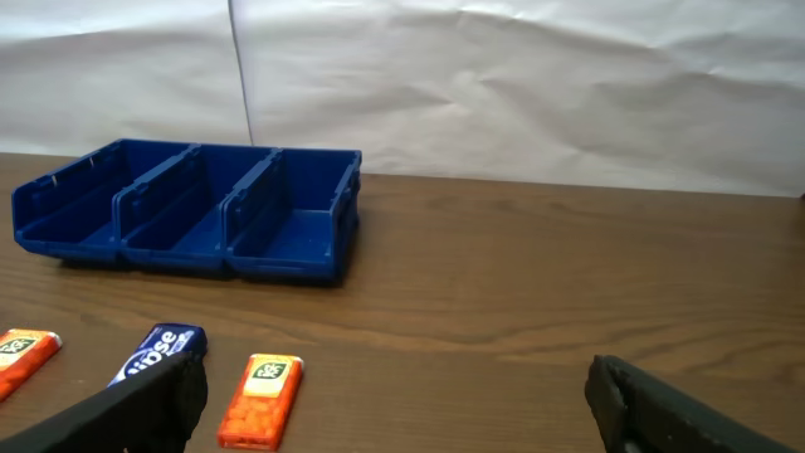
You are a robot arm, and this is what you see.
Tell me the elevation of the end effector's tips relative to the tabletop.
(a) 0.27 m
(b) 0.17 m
(b) 0.17 m
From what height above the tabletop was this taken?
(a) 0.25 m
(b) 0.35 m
(a) 0.25 m
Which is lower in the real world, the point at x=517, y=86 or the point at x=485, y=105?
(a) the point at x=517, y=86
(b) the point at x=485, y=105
(b) the point at x=485, y=105
